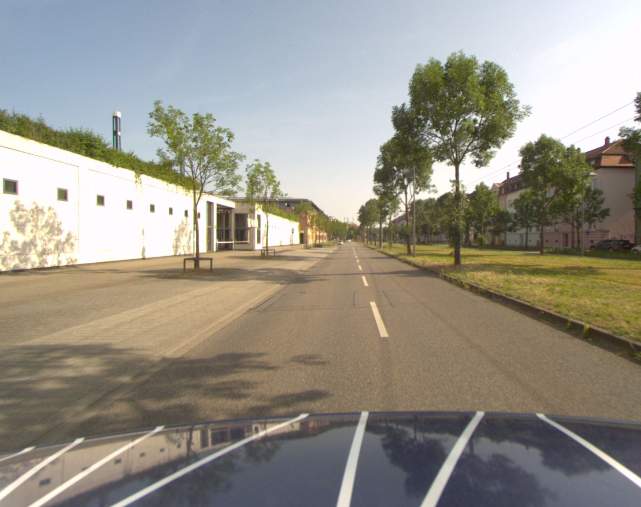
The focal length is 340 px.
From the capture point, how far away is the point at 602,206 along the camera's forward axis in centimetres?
4430

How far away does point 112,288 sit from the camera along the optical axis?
1216 centimetres

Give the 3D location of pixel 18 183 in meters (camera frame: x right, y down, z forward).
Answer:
(-11.95, -2.87, 15.50)

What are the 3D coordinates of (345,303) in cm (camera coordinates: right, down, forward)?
(73, 130, 895)

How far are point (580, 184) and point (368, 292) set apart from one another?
72.4ft

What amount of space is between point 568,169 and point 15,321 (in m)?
29.4

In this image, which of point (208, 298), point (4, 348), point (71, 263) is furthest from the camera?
point (71, 263)

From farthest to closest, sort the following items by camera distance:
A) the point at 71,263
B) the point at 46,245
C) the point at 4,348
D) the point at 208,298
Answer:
the point at 71,263
the point at 46,245
the point at 208,298
the point at 4,348

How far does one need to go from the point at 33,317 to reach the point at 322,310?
5992mm

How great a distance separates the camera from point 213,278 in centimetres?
1479

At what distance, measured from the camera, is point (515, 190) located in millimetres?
69631

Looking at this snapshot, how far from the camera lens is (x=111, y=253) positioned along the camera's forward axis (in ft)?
68.3

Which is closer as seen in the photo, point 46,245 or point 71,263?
point 46,245

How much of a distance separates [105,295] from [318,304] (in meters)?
6.28

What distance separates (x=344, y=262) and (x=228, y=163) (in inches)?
483

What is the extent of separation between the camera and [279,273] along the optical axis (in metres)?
17.0

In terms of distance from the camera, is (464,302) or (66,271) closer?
(464,302)

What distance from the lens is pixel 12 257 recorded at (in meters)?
15.4

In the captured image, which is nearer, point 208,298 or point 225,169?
point 208,298

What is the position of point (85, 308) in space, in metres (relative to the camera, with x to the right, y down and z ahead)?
(-5.42, 1.28, 8.98)

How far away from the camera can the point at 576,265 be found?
16.3 meters

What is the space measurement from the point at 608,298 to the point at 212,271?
15645 millimetres

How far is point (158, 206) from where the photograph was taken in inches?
999
